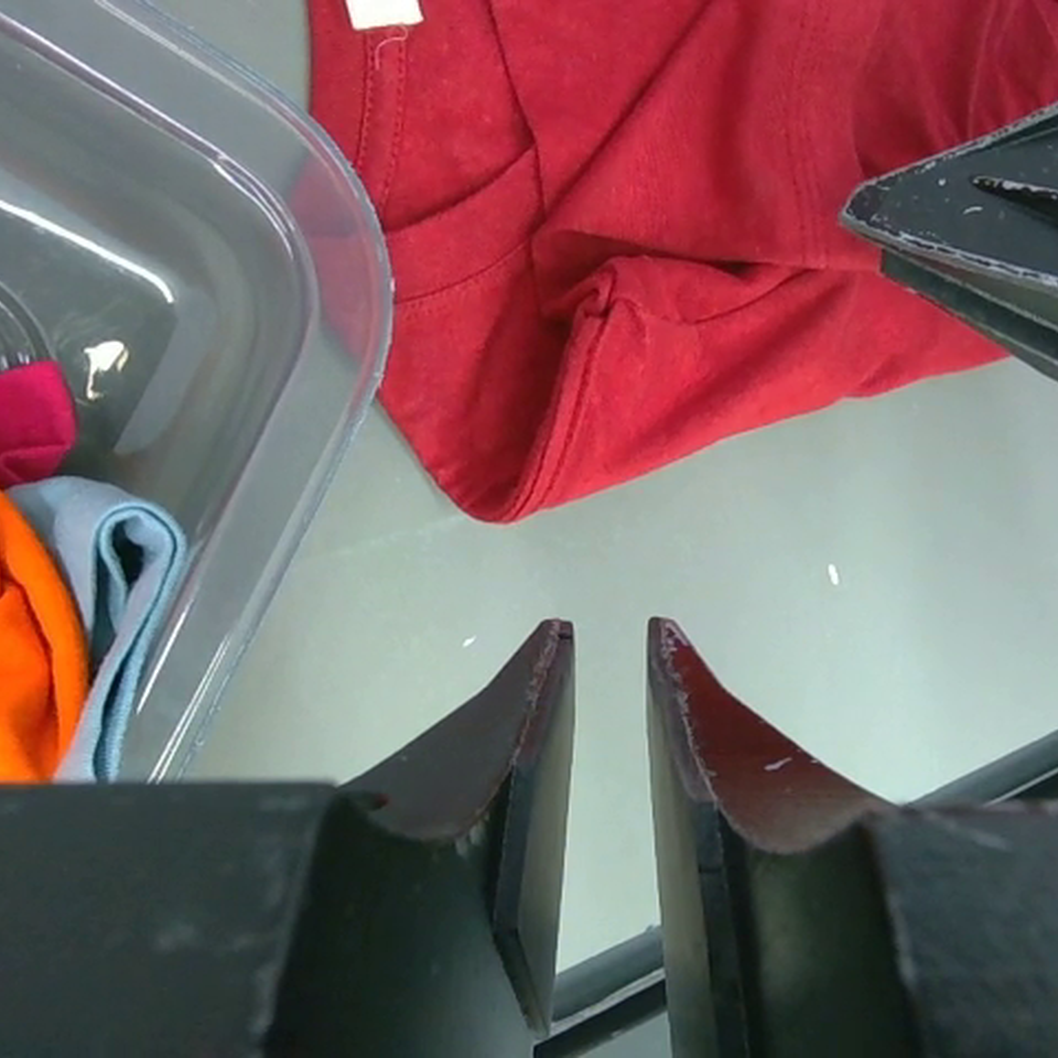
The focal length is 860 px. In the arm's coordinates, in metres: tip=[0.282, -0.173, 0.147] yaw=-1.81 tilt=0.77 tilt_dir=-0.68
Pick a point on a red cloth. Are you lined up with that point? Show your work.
Red cloth: at (613, 181)
Spot straight below the gripper: (450, 516)
Error right in the picture ≈ 0.048 m
Error up in the picture ≈ 0.099 m
Picture right, in the arm's axes = (cos(yaw), sin(yaw)) = (cos(-1.81), sin(-1.81)) = (-0.237, -0.972)
Picture up, in the arm's axes = (-sin(yaw), cos(yaw)) = (0.972, -0.237)
Move = error right × picture right + error up × picture up = 0.048 × (-0.237, -0.972) + 0.099 × (0.972, -0.237) = (0.085, -0.070) m
Goal = tip + move = (0.282, -0.173) + (0.085, -0.070) = (0.367, -0.243) m
Distance to move = √(0.085² + (-0.070)²) = 0.110 m
Lined up (within 0.02 m)? 0.110 ≥ 0.02, so no
